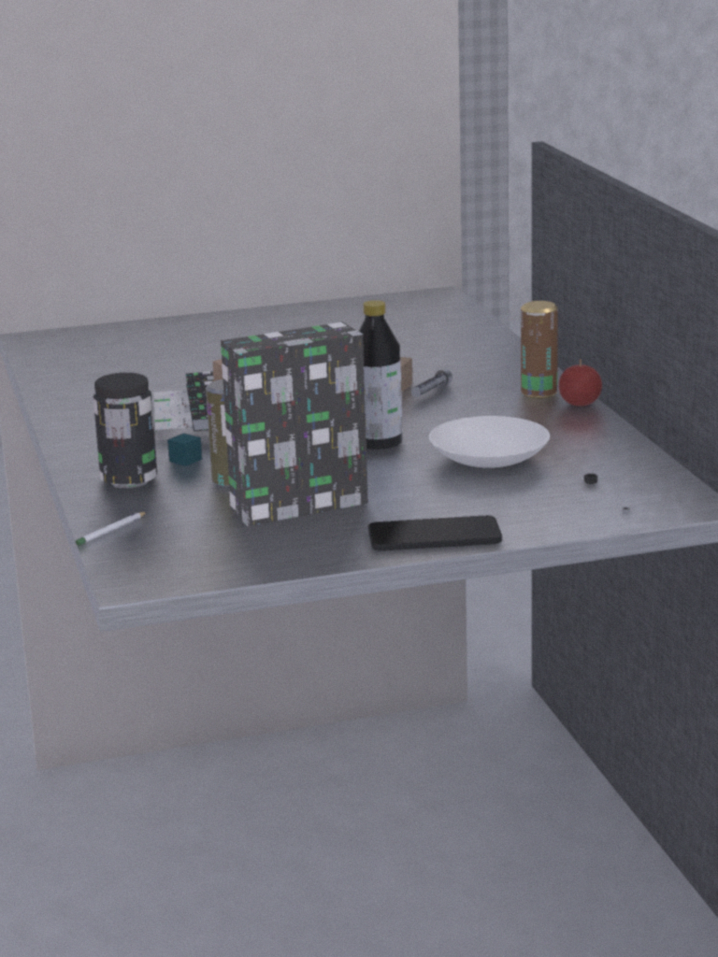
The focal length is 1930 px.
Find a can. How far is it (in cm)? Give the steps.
Location: (538, 349)
Endpoints: (539, 301), (539, 398)
Apparent size = 398 - 301 = 97 px
Real size ≈ 14.0 cm
Distance = focal length × real size / apparent size = 1930 × 14.0 / 97 = 278.6 cm
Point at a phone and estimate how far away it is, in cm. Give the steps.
Location: (434, 533)
Endpoints: (370, 536), (499, 529)
Apparent size = √((499 - 370)² + (536 - 529)²) = 129 px
Real size ≈ 15.7 cm
Distance = focal length × real size / apparent size = 1930 × 15.7 / 129 = 234.9 cm
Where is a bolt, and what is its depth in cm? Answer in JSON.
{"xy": [433, 382], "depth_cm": 283.2}
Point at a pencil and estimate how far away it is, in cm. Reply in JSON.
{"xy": [108, 528], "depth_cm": 237.3}
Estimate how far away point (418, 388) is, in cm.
280.2
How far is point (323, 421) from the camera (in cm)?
237.6
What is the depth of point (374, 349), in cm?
257.4
